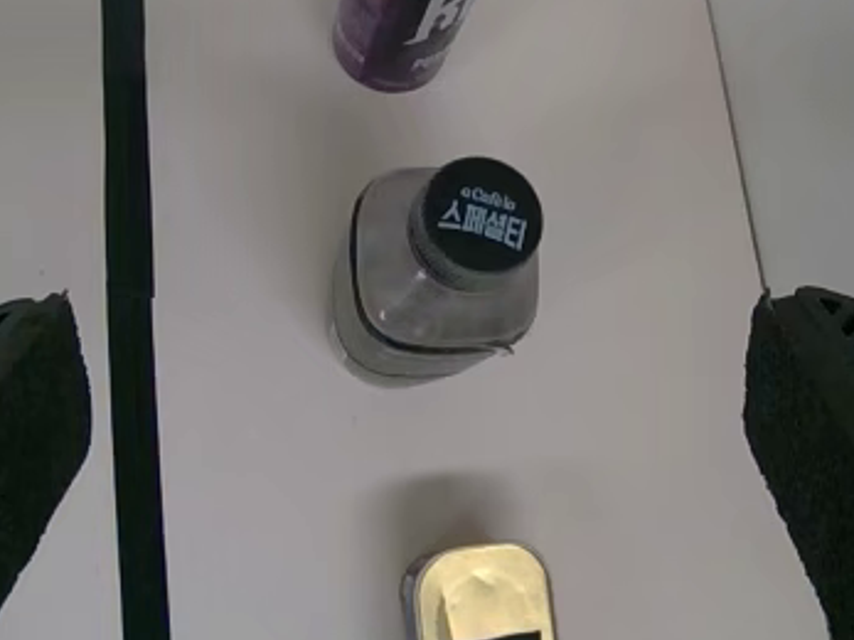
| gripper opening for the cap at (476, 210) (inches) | 1.6 |
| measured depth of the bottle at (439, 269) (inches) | 11.7 |
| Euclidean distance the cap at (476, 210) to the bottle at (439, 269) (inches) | 0.8 |
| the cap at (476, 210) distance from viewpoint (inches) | 11.7 |
